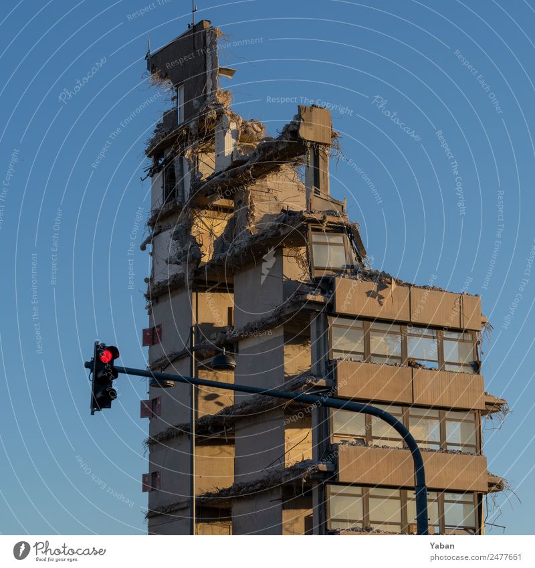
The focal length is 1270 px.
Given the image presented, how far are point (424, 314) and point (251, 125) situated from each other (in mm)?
13794

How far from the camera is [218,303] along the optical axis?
5828cm

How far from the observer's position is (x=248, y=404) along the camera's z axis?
168 ft

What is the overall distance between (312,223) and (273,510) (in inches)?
447

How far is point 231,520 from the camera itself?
53.4 m

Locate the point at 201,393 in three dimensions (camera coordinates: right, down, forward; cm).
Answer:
(-290, 480, 5609)

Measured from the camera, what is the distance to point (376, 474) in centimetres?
4803

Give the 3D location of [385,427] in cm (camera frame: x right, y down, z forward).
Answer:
(461, 558, 4972)

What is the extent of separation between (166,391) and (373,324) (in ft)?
44.0

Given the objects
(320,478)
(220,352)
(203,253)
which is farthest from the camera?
(203,253)

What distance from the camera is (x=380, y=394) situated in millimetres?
49312

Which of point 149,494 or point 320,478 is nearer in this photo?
point 320,478

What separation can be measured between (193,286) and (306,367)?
9195 mm

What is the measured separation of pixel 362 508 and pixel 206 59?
968 inches

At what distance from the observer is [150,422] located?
60.9 m

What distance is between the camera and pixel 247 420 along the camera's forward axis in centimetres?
5209

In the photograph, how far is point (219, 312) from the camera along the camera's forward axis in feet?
190

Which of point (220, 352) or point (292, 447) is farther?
point (292, 447)

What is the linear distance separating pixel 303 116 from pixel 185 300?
479 inches

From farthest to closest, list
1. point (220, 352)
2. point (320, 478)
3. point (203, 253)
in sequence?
1. point (203, 253)
2. point (320, 478)
3. point (220, 352)

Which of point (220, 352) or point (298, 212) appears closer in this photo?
point (220, 352)

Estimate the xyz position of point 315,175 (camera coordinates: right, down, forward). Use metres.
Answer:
(1.94, -4.39, 51.66)

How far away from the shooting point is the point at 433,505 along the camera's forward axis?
49.8 metres
